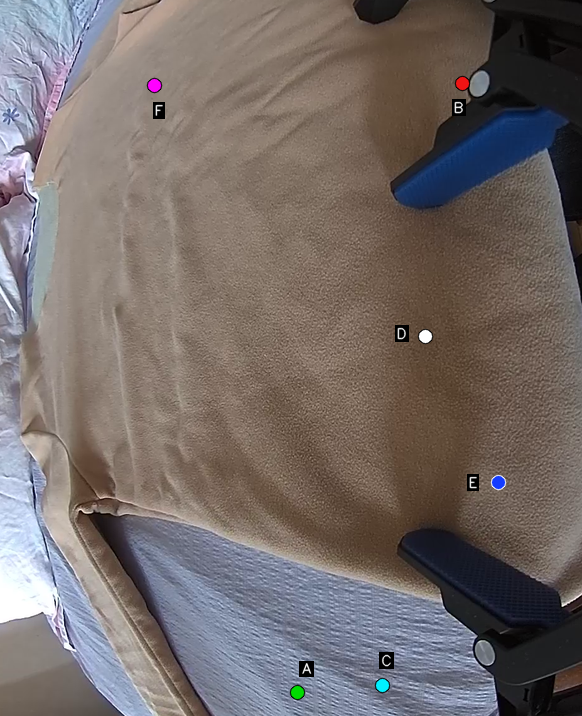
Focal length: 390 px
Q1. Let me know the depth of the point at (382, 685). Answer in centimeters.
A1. about 11.1cm

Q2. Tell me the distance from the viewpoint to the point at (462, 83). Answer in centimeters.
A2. about 10.1cm

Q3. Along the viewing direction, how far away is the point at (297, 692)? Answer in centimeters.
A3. about 13.5cm

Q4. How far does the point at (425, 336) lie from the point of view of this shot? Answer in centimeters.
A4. about 11.1cm

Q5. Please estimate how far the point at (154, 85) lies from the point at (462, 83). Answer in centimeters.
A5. about 21.9cm

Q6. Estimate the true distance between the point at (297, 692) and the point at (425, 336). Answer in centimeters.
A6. about 17.2cm

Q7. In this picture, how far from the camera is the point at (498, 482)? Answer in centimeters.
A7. about 9.4cm

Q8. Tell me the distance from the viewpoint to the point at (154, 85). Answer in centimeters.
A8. about 21.7cm

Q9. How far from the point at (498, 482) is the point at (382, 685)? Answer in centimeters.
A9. about 10.0cm

